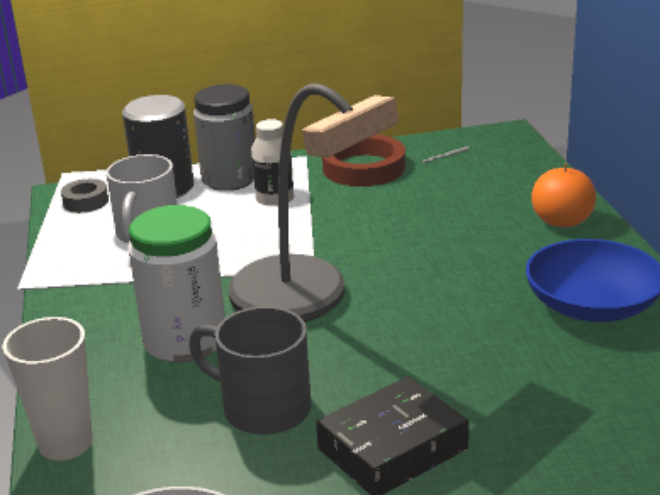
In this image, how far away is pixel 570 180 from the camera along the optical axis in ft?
3.766

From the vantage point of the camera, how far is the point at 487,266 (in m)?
1.116

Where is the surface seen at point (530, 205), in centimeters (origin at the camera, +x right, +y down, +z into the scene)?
(22.4, -4.7, 122.7)

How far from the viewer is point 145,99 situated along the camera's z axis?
50.00 inches

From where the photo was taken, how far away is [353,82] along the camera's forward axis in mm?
1684

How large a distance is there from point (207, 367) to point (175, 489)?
15.6 cm

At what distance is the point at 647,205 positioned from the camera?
1283 mm

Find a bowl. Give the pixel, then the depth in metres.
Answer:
[594,278], 1.077 metres

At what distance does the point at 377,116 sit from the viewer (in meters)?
0.921

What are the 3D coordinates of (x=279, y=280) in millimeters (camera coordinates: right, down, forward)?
(-51, 33, 1072)

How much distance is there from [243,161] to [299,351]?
17.60 inches

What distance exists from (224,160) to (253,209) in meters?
0.071

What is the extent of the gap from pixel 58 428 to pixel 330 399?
0.763 ft

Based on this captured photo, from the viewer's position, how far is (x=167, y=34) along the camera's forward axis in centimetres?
158.3

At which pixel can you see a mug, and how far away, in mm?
(260, 380), 869 mm

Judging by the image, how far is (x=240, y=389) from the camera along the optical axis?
0.878 meters
